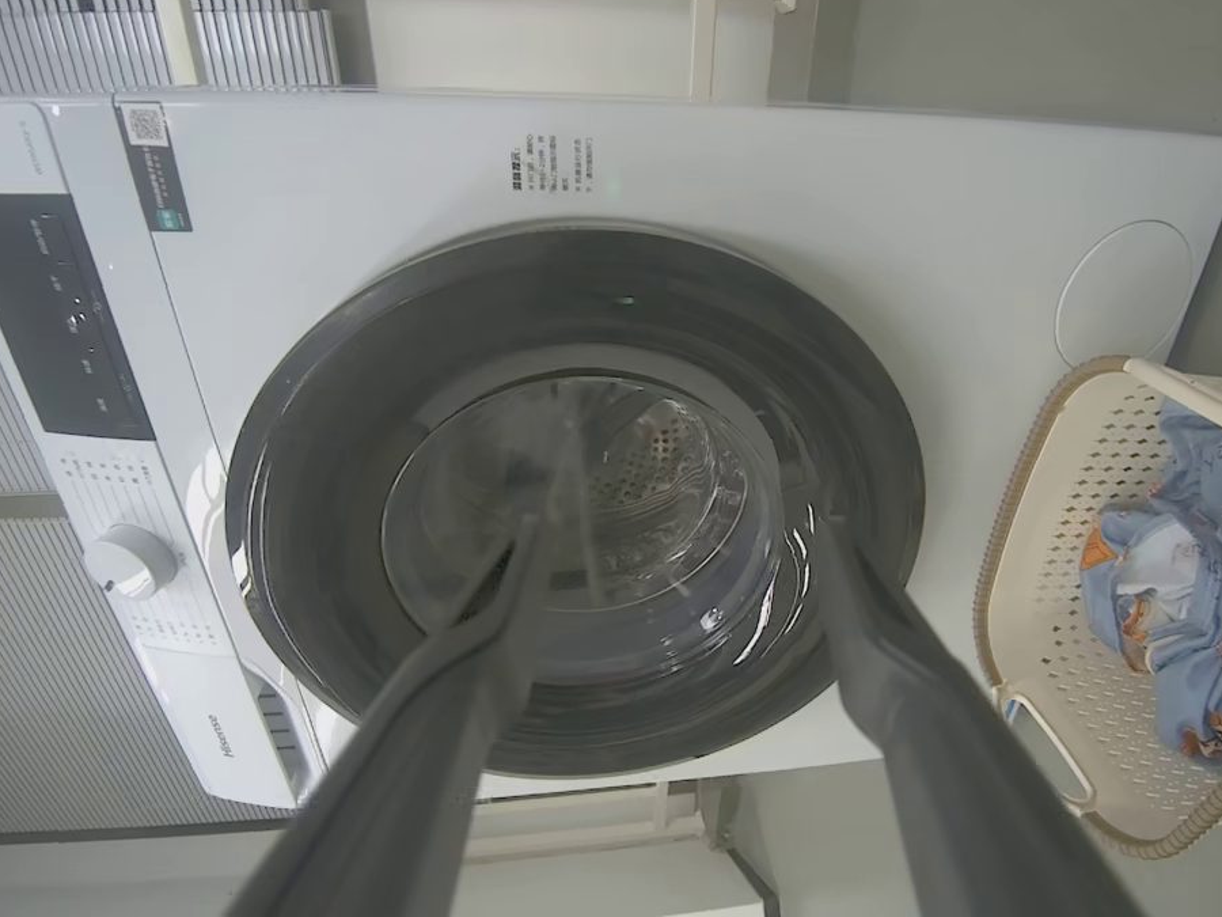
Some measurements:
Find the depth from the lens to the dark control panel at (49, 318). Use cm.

37.9 cm.

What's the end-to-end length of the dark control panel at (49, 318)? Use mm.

147 mm.

